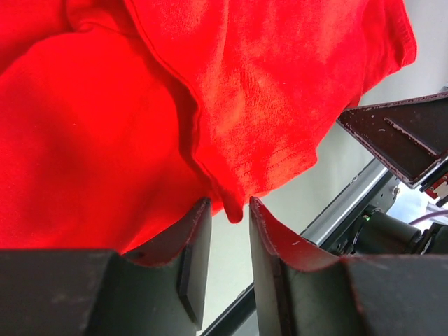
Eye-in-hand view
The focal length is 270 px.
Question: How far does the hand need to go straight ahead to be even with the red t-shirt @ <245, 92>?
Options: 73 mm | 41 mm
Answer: 41 mm

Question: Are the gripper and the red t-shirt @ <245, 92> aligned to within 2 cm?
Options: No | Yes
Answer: No

